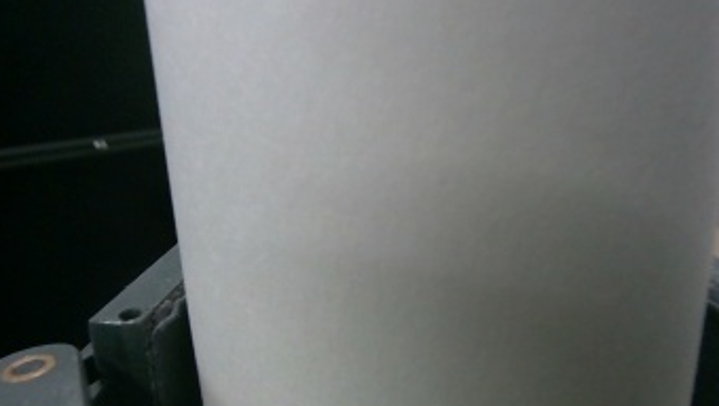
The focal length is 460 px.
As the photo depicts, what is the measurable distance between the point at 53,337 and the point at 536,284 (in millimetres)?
1401

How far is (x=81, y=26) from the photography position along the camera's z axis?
1109 mm

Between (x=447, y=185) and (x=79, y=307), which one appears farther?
(x=79, y=307)

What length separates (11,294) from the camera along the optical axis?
1091mm

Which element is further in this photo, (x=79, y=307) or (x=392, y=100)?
(x=79, y=307)

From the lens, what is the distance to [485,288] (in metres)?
0.05

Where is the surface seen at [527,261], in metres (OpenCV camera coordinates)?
(0.018, 0.006, 0.048)

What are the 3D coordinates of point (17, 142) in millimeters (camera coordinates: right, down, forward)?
(-741, -130, 1047)

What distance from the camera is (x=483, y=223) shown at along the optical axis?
4.7 centimetres

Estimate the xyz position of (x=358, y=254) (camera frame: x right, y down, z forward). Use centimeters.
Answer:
(0.0, 0.6, 5.0)

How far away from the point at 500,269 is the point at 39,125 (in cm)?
127.1

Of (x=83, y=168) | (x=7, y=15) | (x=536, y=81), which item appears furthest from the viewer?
(x=83, y=168)

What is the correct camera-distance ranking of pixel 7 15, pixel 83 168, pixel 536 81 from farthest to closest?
1. pixel 83 168
2. pixel 7 15
3. pixel 536 81

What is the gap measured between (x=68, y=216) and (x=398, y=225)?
130.3cm

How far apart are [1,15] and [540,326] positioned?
1.29 metres

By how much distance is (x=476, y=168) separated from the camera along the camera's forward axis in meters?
0.05

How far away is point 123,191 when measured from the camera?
4.019ft

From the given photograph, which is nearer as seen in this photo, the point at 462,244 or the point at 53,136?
the point at 462,244

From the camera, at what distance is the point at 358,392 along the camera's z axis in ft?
0.17

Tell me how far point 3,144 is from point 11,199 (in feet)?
0.40

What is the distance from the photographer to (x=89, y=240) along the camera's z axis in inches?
46.90

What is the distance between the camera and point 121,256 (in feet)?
4.11

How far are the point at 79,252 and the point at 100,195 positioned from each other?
15.0 cm
